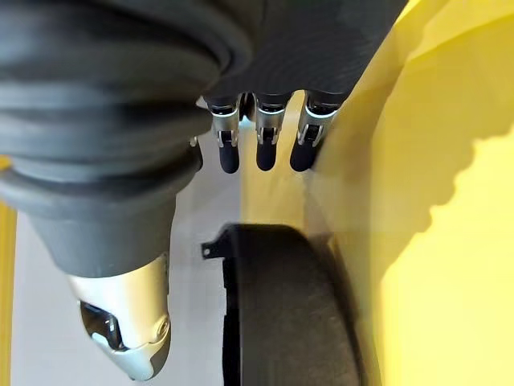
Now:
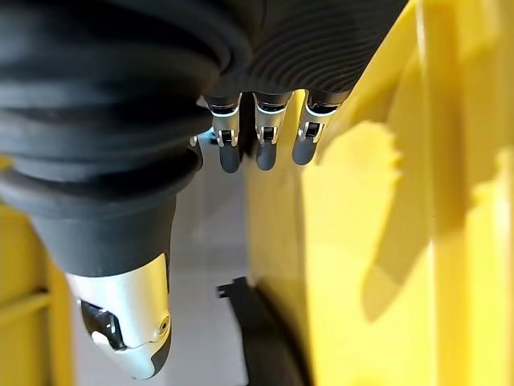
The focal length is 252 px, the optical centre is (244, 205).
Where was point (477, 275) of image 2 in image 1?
out of view
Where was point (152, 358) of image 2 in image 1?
on the gripper
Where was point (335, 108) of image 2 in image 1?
on the gripper
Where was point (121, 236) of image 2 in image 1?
on the gripper
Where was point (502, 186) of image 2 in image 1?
out of view
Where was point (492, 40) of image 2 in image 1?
out of view
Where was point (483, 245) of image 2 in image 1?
out of view
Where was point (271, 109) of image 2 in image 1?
on the gripper
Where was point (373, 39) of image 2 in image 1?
on the gripper
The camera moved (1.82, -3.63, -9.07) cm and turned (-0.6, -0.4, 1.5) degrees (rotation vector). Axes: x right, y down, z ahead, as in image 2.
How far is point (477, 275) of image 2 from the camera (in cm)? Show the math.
Same point in image 1: out of view, so can't triangulate
Estimated depth ≈ 8.6 cm
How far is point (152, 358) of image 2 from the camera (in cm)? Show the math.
Same point in image 1: it moves with the camera, so can't triangulate
Estimated depth ≈ 9.1 cm
